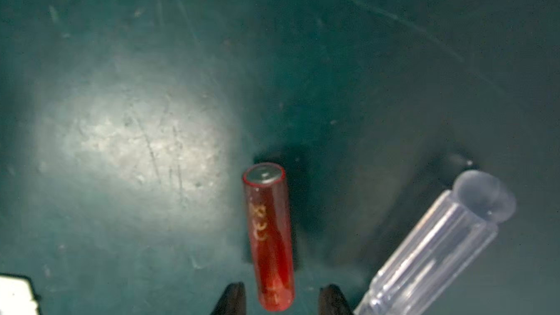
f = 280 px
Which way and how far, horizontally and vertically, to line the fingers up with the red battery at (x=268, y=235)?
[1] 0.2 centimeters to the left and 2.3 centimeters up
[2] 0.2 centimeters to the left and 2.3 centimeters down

1

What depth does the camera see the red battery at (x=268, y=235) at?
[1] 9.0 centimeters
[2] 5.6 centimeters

1

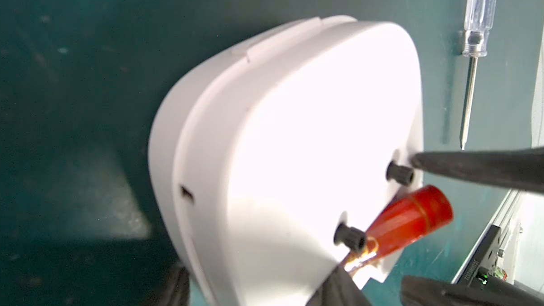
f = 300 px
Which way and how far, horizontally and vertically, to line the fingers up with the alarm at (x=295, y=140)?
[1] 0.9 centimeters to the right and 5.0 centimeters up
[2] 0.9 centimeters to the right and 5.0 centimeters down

1

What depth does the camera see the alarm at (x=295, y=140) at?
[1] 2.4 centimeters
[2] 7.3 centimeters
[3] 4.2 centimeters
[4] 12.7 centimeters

2

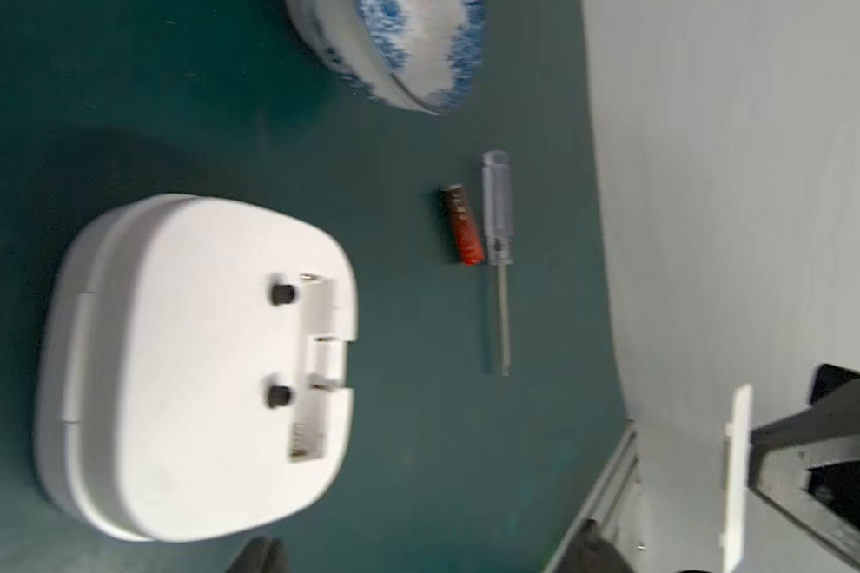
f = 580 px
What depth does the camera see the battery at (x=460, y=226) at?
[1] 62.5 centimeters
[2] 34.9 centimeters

2

